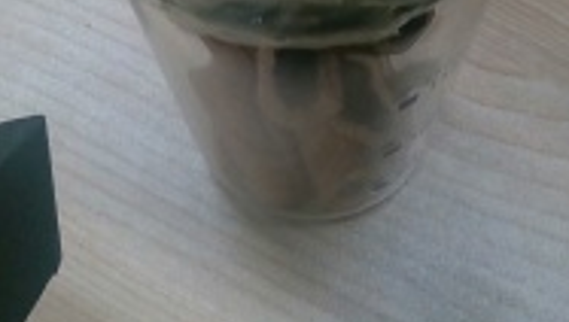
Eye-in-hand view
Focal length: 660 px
- So how far away from us is point <357, 268> in this picture?
a: 0.151 m
b: 0.496 m
c: 0.083 m
d: 0.273 m
- a
- what depth is point <244, 314> at
a: 0.149 m
b: 0.462 m
c: 0.262 m
- a
- depth of point <360, 280>
a: 0.150 m
b: 0.245 m
- a
- Taking depth into account, what's the distance between point <244, 314> and point <77, 59>?
a: 0.049 m
b: 0.207 m
c: 0.128 m
d: 0.079 m
- d
- Point <4, 50> is further than point <427, 314> by how much?
- 0.029 m
- Find the distance between point <357, 268> and point <360, 280>.
- 0.003 m
- Is point <77, 59> nearer than 0.3 m to the camera or not?
a: No
b: Yes
- b
